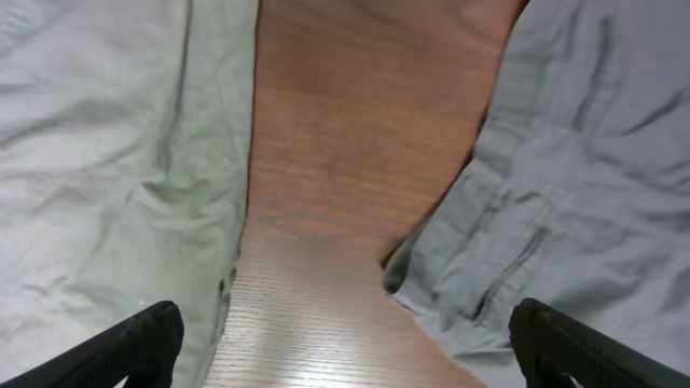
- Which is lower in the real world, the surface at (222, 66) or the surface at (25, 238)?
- The surface at (222, 66)
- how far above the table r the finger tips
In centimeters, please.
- 24.8 cm
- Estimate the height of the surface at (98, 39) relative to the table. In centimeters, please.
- 4.5 cm
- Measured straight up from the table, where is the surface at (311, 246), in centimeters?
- 0.0 cm
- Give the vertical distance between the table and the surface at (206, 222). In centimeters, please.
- 2.4 cm
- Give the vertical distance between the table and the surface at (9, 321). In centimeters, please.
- 3.5 cm
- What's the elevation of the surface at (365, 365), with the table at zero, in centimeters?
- 0.0 cm
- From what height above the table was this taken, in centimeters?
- 34.2 cm
